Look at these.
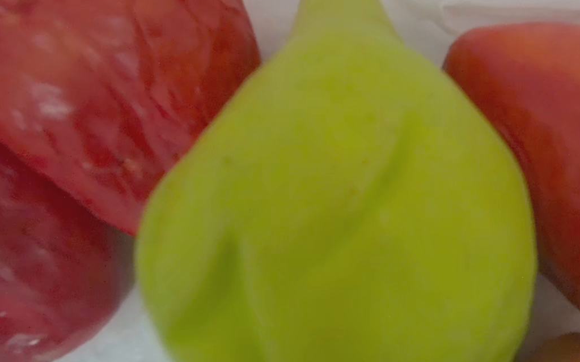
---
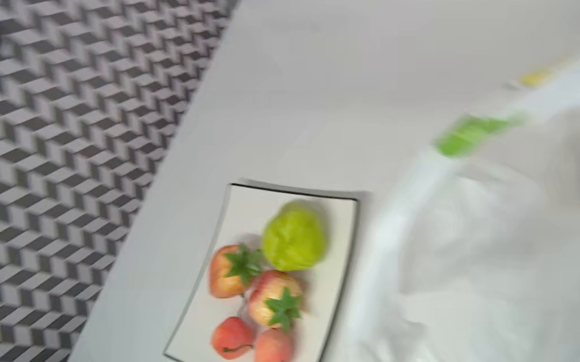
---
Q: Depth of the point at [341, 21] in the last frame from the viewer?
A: 563 millimeters.
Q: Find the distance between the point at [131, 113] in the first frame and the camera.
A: 69 millimeters.
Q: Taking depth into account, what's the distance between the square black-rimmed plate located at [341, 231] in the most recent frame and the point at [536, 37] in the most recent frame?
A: 290 millimeters.
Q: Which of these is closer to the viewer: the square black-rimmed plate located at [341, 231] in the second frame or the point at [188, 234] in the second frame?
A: The square black-rimmed plate located at [341, 231] in the second frame.
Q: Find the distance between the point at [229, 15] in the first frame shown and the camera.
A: 77 millimeters.
